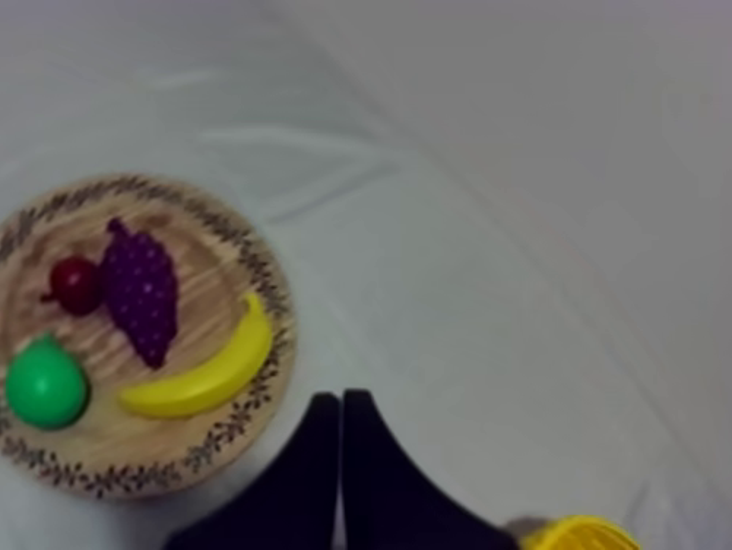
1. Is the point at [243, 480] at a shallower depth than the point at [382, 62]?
yes
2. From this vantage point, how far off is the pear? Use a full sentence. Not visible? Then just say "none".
Seen from the camera, the pear lies at a depth of 14.0 inches.
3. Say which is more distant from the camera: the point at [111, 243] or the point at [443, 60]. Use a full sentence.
Comparing the point at [443, 60] and the point at [111, 243], the more distant object is the point at [443, 60].
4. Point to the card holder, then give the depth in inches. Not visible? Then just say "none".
none
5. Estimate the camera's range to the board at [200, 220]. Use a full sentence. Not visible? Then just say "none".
The board at [200, 220] is at a depth of 20.0 inches.
